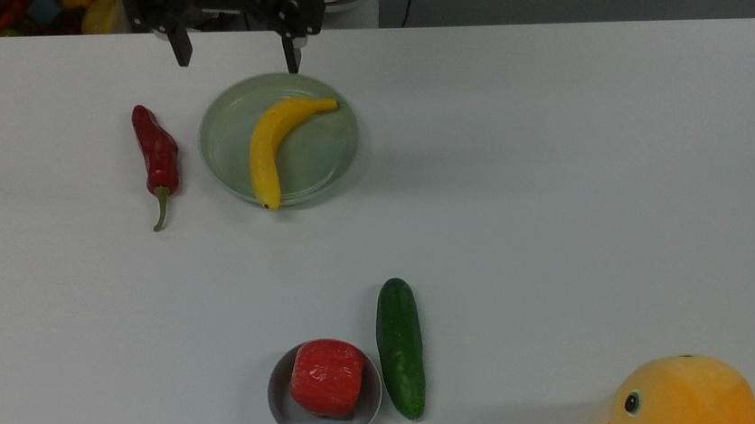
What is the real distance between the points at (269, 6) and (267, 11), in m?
0.006
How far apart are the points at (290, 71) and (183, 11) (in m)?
0.095
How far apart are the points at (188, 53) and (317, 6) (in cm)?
12.5
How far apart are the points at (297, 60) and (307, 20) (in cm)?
5.0
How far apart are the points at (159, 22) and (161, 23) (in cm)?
0.2
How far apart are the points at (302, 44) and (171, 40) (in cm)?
10.4
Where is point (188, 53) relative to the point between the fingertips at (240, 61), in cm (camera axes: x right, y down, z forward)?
-4.3, -0.7, 0.1
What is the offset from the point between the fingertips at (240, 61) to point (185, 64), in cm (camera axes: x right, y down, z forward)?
-4.4, 0.3, -0.3
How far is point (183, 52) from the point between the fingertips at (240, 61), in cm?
4.6
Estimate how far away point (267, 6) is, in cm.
60.5
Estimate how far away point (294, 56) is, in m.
0.645
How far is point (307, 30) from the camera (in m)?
0.610
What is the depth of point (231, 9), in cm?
60.6
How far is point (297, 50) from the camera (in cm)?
64.0
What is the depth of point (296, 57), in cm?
64.6
